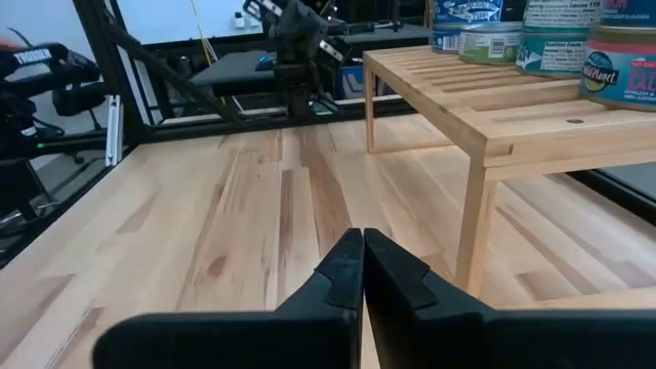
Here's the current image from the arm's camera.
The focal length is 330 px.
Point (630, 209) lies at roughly 0.385 metres from the camera.
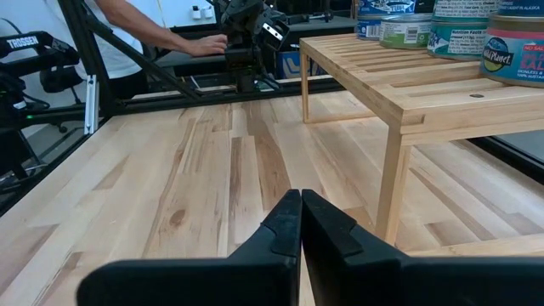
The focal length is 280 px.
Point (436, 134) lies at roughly 0.186 metres from the camera.
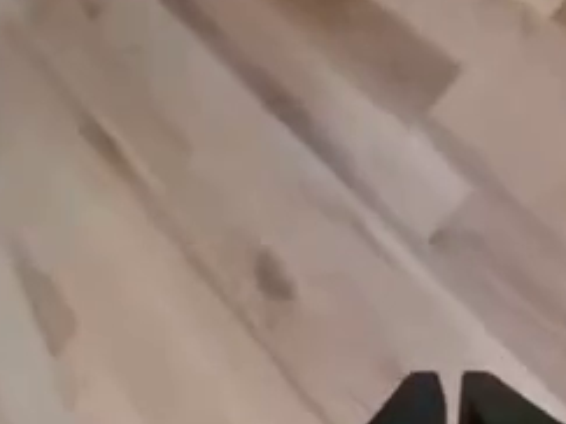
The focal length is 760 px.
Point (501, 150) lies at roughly 0.363 metres from the camera.
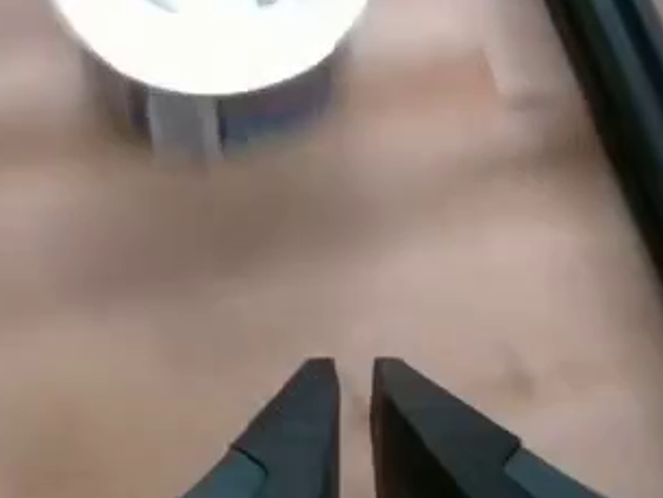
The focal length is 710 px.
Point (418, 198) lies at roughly 0.214 metres from the camera.
